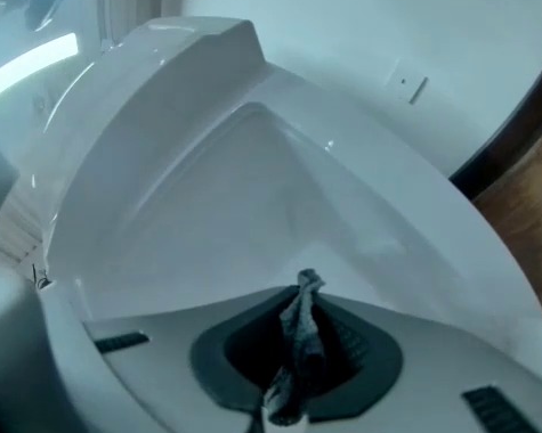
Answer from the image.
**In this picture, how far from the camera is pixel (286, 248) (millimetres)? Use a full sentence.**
From the viewpoint of this photo, pixel (286, 248) is 246 mm away.

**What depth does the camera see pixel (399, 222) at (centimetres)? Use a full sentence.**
In camera coordinates, pixel (399, 222) has a depth of 8.0 cm.

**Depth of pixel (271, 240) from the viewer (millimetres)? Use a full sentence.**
The range from the camera to pixel (271, 240) is 246 mm.

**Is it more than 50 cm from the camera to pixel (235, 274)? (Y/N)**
N.

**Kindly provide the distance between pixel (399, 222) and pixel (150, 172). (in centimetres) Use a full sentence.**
The distance separating pixel (399, 222) and pixel (150, 172) is roughly 17.2 cm.

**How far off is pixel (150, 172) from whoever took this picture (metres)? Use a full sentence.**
The distance from the camera to pixel (150, 172) is 0.119 m.

